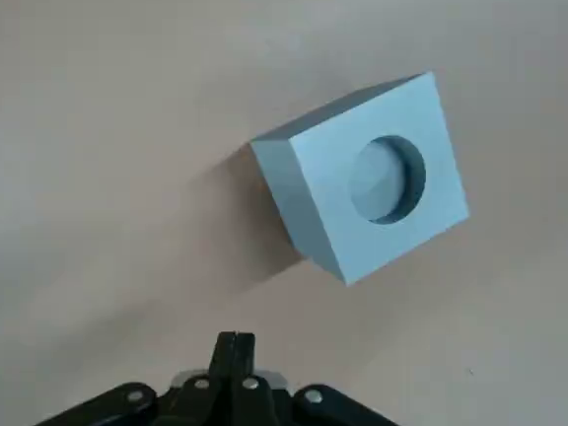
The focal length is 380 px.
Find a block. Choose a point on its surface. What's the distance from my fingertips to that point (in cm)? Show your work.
Where the fingertips would meet: pixel (237, 353), depth ≈ 15.6 cm
Block: pixel (360, 172), depth ≈ 21.8 cm
Ahead = object depth − fingertip depth = 21.8 − 15.6 = 6.2 cm
Right of the fingertips ≈ 6.7 cm
Down from the fingertips ≈ -8.3 cm
Distance = √(ahead² + right² + down²) = √(6.2² + 6.7² + (-8.3)²) = 12.3 cm
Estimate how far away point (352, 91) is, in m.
0.274
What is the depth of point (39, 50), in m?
0.222
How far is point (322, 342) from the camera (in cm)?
31.4
